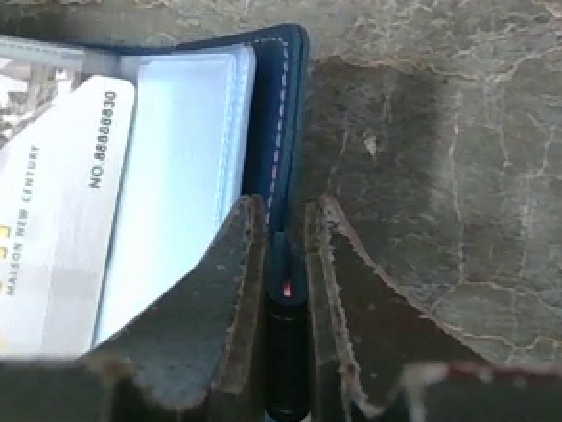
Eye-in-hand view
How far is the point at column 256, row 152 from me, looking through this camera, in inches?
It's about 6.2 in away.

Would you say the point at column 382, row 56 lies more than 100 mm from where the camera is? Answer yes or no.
yes

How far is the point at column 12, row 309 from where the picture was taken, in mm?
Somewhere near 215 mm.

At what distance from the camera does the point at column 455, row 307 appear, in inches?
Roughly 7.3 in.

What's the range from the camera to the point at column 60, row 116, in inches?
Looks like 8.2 in.

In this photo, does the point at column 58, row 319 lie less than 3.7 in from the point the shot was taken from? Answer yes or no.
no

